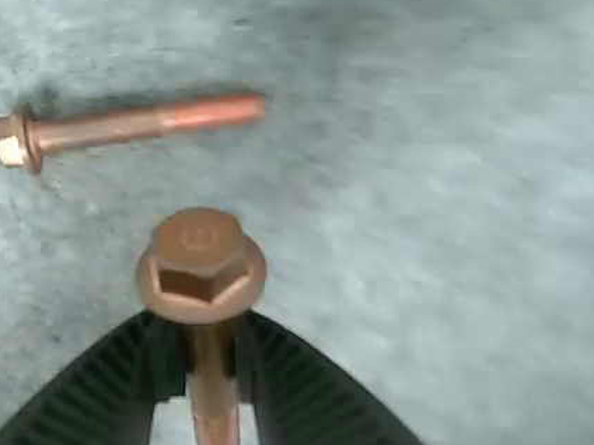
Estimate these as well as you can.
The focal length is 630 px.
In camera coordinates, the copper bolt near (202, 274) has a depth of 0.096 m.
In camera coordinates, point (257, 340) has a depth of 0.114 m.
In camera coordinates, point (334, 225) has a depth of 0.210 m.
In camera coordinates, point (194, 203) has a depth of 0.200 m.
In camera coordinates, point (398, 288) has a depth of 0.223 m.
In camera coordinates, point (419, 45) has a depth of 0.189 m.
